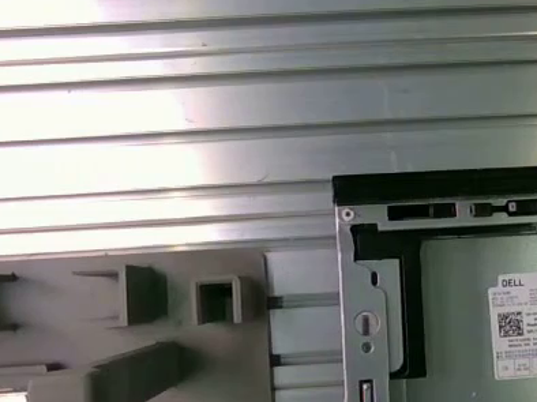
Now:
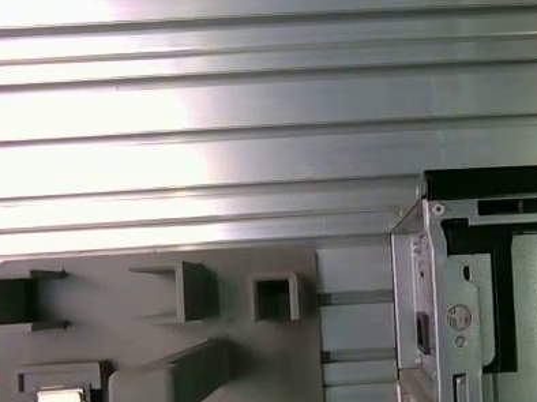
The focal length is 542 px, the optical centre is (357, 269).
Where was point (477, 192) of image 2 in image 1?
[386, 197]
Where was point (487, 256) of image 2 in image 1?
[395, 262]
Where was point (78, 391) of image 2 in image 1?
[24, 394]
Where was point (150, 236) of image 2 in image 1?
[100, 239]
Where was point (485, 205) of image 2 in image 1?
[395, 210]
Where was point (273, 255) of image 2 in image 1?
[222, 258]
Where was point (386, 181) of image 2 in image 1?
hidden
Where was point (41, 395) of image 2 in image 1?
out of view
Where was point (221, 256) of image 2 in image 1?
[170, 259]
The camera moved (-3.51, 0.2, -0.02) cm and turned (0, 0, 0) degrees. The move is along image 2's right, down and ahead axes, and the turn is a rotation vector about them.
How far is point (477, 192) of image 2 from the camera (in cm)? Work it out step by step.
Same point in image 1: (386, 197)
Lens distortion: small
With the camera's turn undone = (386, 197) rotated by (0, 0, 0) degrees = (386, 197)
Shift in x = 386 - 477 = -91 px
Pixels from centre = 386 - 357 = 29 px
Depth = (focal length * move right - pixels from centre * move ahead) / shift = (542 * (-3.51) - 29 * (-0.02)) / (-91) = (-1902.42 - (-0.58)) / (-91) = -1901.84 / (-91) = 20.9 cm
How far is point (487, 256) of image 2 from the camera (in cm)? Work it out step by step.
Same point in image 1: (395, 262)
Lens distortion: small
With the camera's turn undone = (395, 262) rotated by (0, 0, 0) degrees = (395, 262)
Shift in x = 395 - 487 = -92 px
Pixels from centre = 395 - 357 = 38 px
Depth = (focal length * move right - pixels from centre * move ahead) / shift = (542 * (-3.51) - 38 * (-0.02)) / (-92) = (-1902.42 - (-0.76)) / (-92) = -1901.66 / (-92) = 20.7 cm
